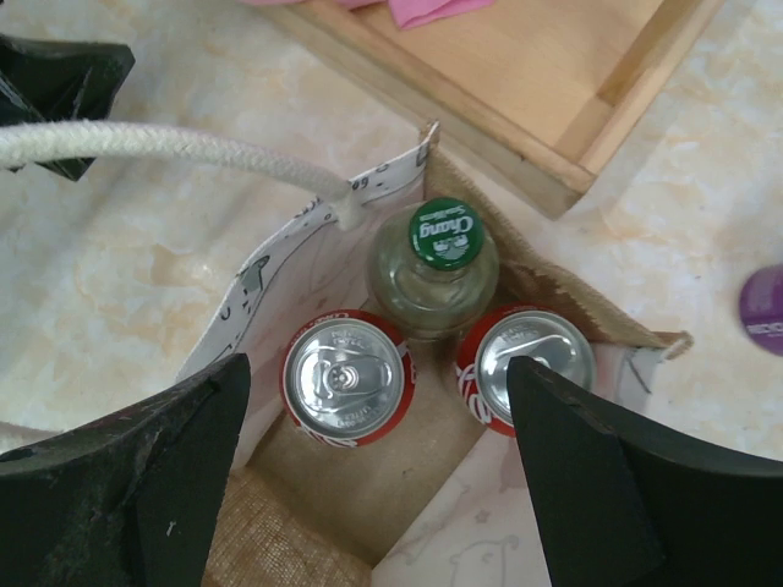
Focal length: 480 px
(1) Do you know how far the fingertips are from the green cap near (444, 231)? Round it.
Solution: approximately 2 inches
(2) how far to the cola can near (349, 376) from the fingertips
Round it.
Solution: approximately 3 inches
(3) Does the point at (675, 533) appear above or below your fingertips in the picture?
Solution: below
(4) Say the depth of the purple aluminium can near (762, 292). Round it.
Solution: approximately 12 inches
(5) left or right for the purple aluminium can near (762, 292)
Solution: right
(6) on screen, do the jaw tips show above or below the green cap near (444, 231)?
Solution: below
